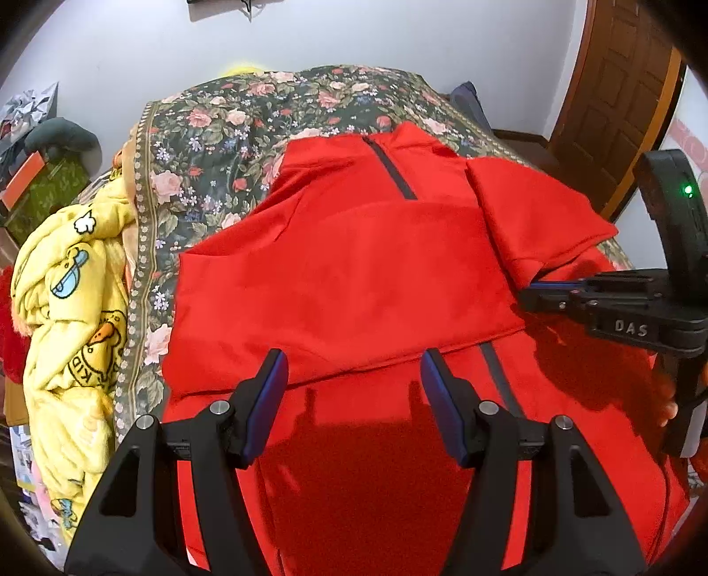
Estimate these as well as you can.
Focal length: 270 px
(1) Is the floral bedspread near x=221, y=133 farther from the camera than the point at x=293, y=475, or is it the other way around?
Solution: The floral bedspread near x=221, y=133.
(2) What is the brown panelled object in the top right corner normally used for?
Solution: It is a door, used to close off or give access to a room.
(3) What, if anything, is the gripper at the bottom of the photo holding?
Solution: The gripper at the bottom is open and isn't holding anything.
(4) What's the as-the-crow-flies distance from the floral bedspread near x=221, y=133 to the point at x=394, y=130?
Solution: 289 millimeters.
(5) How far is the point at x=394, y=130 from where the picture was taken?
Solution: 344 millimeters.
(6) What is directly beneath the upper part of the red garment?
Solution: A dark cover with a floral pattern is beneath it.
(7) Which lies at a shorter distance from the camera: the point at x=181, y=439 or the point at x=302, y=267?
Solution: The point at x=181, y=439.
